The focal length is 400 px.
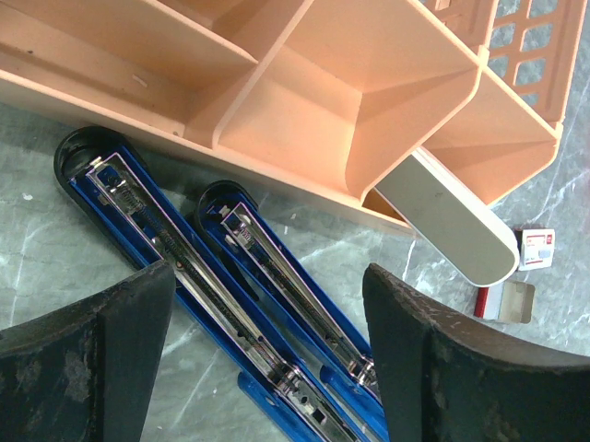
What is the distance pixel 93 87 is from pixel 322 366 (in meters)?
0.19

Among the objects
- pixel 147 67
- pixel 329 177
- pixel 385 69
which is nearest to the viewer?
pixel 147 67

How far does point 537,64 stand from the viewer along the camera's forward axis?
1.226 feet

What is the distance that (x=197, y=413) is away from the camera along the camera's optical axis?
19.3cm

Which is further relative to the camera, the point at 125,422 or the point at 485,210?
the point at 485,210

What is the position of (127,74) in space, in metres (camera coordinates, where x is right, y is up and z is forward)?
(-0.064, 0.056, 0.150)

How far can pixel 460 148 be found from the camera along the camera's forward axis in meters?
0.24

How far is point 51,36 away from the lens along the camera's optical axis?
0.13 m

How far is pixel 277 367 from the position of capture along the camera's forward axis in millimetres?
191

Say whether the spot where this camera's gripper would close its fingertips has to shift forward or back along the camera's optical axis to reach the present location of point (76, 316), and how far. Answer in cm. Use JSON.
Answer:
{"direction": "back", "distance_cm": 6.1}

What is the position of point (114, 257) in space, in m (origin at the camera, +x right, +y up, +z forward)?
(-0.076, -0.015, 0.164)

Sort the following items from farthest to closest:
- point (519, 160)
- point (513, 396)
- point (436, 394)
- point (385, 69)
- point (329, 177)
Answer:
point (519, 160) > point (329, 177) > point (385, 69) > point (436, 394) > point (513, 396)

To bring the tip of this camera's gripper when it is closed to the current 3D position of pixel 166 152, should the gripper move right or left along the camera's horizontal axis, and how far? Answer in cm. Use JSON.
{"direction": "left", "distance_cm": 4.2}

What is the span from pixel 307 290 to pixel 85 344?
0.13 meters

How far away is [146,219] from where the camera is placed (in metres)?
0.15

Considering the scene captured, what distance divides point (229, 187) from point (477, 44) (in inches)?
4.64

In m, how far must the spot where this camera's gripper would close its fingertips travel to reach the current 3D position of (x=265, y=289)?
0.05

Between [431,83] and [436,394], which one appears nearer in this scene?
[436,394]

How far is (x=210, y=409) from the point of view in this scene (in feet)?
0.65

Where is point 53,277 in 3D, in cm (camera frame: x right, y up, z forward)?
(-9.4, -2.2, 15.1)

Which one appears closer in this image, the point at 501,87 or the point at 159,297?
the point at 159,297

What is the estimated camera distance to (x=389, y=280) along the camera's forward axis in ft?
0.40

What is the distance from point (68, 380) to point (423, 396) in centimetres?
7.3

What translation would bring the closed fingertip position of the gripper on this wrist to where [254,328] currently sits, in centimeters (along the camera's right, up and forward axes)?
(-0.8, -3.1, 3.5)

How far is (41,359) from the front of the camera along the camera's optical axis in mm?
66

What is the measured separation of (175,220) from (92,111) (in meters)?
0.06

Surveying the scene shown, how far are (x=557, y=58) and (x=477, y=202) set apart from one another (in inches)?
3.46
